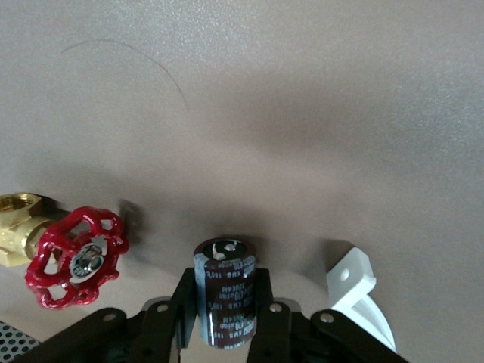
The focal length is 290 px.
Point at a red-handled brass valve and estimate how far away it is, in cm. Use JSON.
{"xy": [76, 257], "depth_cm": 13.4}
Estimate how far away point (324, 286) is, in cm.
16.2
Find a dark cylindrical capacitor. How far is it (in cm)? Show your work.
Location: (224, 302)
Opposite edges: (224, 238), (224, 349)
Span in pixels = 349 − 238 = 111 px
Real span ≈ 5.1 cm
Distance from the camera = focal length × real span ÷ span in pixels = 290 × 5.1 ÷ 111 = 13.3 cm
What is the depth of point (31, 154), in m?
0.159
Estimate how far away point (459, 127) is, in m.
0.124
